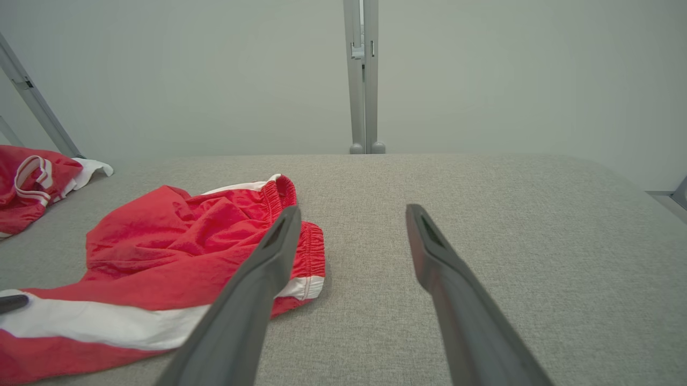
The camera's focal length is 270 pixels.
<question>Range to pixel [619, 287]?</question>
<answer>212 millimeters.</answer>
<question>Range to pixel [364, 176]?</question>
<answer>373 millimeters.</answer>
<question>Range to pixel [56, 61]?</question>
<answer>667 millimeters.</answer>
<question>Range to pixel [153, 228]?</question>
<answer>243 millimeters.</answer>
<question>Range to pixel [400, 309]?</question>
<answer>211 millimeters.</answer>
